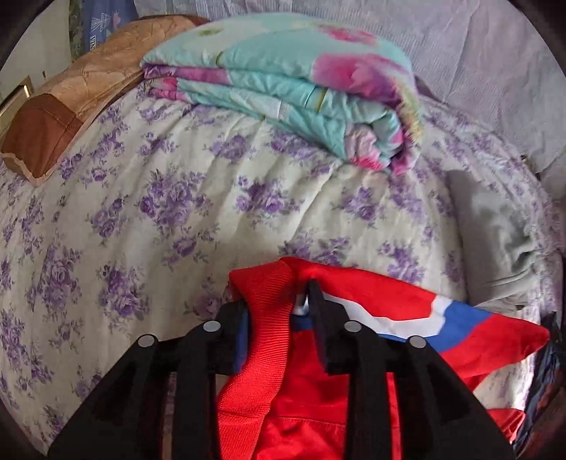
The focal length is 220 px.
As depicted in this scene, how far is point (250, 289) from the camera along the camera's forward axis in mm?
112

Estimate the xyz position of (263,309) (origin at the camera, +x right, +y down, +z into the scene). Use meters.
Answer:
(-0.009, 0.039, 0.107)

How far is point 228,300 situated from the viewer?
15.4 centimetres

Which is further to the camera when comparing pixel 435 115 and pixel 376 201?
pixel 435 115

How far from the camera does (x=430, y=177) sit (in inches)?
11.23

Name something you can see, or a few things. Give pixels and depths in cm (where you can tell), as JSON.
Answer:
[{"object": "red pants", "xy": [392, 294], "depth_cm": 16.7}, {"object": "brown pillow", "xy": [53, 120]}, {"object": "bed", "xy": [176, 219], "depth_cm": 17.4}, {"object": "grey folded garment", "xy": [495, 241]}, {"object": "folded turquoise quilt", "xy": [301, 88], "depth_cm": 21.3}]

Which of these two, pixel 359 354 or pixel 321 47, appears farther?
pixel 321 47

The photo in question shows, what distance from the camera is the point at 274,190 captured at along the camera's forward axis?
0.205 metres

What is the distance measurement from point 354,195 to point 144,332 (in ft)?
0.769

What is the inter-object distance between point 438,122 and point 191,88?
0.542 metres

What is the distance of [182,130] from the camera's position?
224 mm

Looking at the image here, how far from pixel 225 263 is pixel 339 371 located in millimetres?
124

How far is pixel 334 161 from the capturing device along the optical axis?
0.240 m

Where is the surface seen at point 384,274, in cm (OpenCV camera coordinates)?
(9.5, 3.9, 18.3)

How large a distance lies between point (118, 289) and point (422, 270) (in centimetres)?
29.2

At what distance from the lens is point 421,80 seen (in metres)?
0.395

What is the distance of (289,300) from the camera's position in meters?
0.114

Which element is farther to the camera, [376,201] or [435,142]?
[435,142]
